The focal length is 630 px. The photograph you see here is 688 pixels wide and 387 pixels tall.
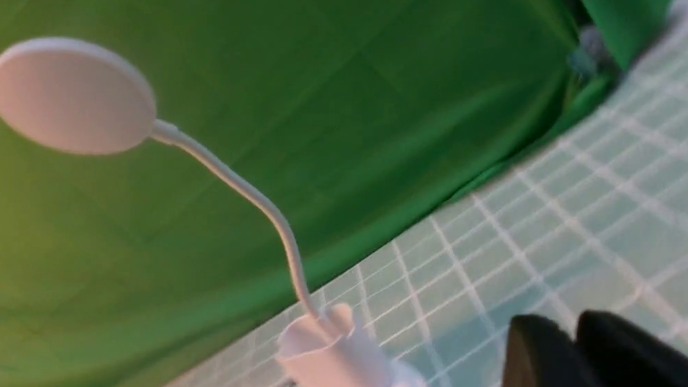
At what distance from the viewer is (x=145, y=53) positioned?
1.990ft

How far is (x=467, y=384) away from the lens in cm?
44.2

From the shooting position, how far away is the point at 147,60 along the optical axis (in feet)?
2.001

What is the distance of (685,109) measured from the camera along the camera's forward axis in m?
0.542

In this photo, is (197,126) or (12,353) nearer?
(197,126)

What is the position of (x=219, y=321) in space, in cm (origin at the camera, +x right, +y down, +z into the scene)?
(-14.2, 14.7, 71.5)

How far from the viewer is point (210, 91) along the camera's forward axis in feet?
2.053

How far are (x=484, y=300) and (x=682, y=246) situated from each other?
0.478 feet

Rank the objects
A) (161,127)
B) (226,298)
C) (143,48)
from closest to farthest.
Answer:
1. (161,127)
2. (143,48)
3. (226,298)

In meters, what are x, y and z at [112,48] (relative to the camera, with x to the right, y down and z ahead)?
(-0.224, -0.140, 0.600)

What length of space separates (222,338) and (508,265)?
356 mm

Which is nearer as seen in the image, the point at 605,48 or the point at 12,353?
the point at 605,48

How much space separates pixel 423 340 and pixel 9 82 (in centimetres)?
35.4

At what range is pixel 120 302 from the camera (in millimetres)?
715

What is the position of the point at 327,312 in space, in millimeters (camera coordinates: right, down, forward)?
(-12, 86, 453)

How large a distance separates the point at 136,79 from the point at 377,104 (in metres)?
0.361

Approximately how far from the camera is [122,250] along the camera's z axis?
68.8 centimetres

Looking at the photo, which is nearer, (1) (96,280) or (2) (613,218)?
(2) (613,218)

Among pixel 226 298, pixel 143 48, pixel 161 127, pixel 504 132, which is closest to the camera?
pixel 161 127

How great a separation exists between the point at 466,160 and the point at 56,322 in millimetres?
499

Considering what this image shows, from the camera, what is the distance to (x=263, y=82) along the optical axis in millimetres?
626

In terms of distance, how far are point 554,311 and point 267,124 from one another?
0.334 meters

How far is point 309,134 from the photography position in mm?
649
